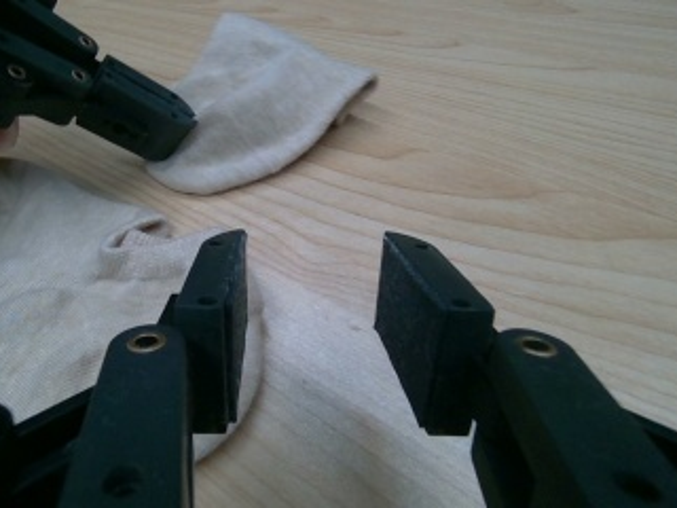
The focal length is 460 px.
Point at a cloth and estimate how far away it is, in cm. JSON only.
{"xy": [265, 89], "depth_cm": 18.4}
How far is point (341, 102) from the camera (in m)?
0.187
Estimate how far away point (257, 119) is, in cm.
18.5
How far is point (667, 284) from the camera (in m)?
0.140
